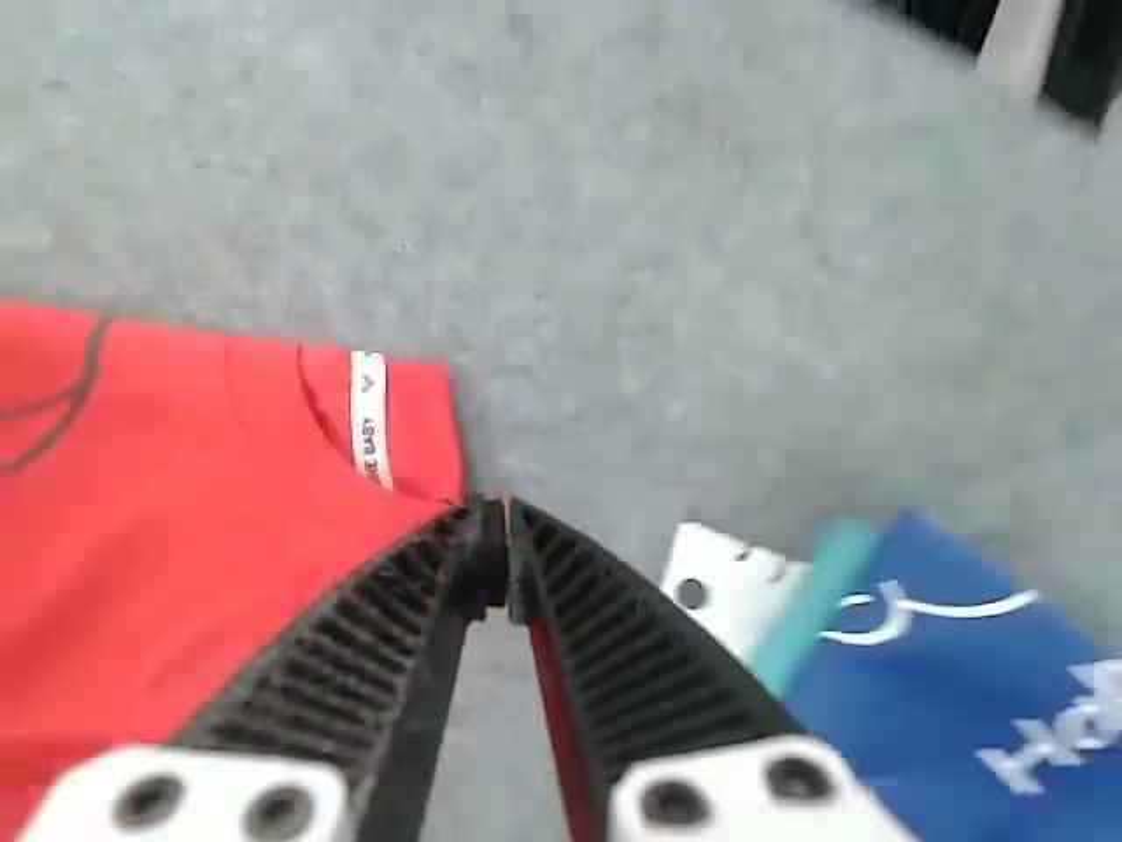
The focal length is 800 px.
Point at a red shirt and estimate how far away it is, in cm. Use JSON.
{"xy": [158, 509], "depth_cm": 24.4}
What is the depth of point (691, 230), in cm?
28.0
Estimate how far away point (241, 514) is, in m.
0.25
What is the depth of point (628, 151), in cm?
28.1
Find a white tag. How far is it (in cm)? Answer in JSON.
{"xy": [728, 588], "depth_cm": 25.4}
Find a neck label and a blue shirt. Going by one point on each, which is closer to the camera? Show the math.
Neck label: at (369, 421), depth ≈ 25.2 cm
Blue shirt: at (984, 704), depth ≈ 21.4 cm
Comparison: 21.4 < 25.2
Answer: blue shirt
